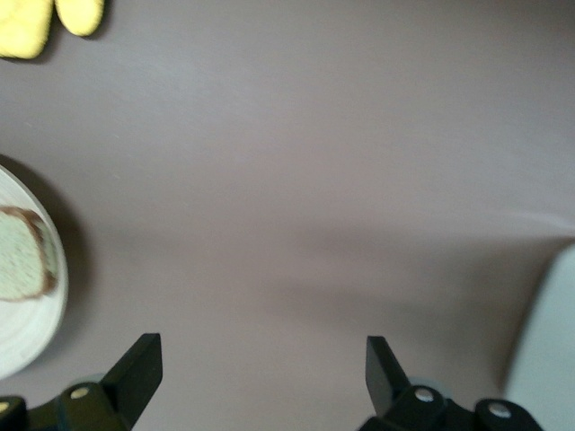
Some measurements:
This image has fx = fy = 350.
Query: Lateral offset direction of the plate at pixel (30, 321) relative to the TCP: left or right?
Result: left
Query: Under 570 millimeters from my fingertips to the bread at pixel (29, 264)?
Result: yes
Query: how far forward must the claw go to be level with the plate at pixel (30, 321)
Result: about 263 millimeters
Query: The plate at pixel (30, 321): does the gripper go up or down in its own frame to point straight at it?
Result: down
